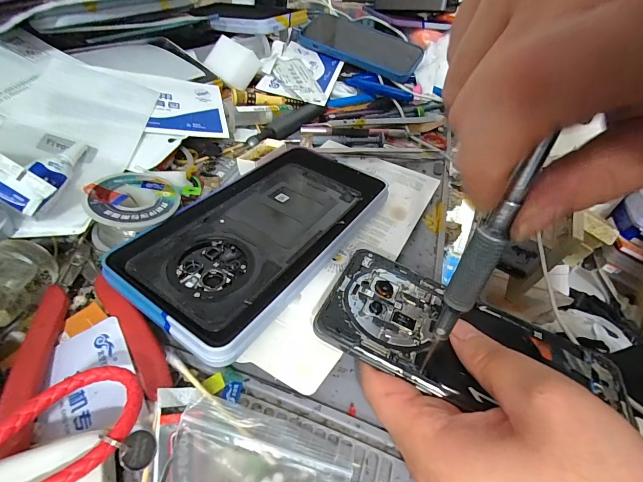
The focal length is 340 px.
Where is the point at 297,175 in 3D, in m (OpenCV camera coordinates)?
(-0.020, -0.054, 0.279)

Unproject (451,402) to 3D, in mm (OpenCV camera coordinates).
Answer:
(59, 73, 153)

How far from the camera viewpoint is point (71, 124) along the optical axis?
0.854 ft

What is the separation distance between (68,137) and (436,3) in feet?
1.736

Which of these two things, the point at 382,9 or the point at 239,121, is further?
the point at 382,9

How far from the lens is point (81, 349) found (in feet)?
0.555

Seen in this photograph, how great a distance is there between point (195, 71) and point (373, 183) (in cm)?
24.5

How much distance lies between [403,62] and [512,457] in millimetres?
493

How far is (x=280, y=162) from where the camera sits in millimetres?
285

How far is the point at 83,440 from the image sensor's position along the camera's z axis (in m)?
0.128

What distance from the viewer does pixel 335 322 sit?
6.78 inches

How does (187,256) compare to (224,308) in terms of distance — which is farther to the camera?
(187,256)

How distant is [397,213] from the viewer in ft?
0.883

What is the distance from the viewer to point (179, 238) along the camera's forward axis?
0.210 meters

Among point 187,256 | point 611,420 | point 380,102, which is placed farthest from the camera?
point 380,102

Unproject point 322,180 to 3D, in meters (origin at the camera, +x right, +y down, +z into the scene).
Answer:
(0.001, -0.050, 0.278)

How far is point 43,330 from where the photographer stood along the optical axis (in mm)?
171

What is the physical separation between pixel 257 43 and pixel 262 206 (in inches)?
11.77

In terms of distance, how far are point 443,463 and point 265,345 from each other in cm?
9.6

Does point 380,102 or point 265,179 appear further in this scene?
point 380,102

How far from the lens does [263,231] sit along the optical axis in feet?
0.739

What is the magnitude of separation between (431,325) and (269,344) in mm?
89

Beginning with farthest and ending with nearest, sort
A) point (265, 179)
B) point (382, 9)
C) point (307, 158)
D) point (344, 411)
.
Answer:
point (382, 9) > point (307, 158) > point (265, 179) > point (344, 411)
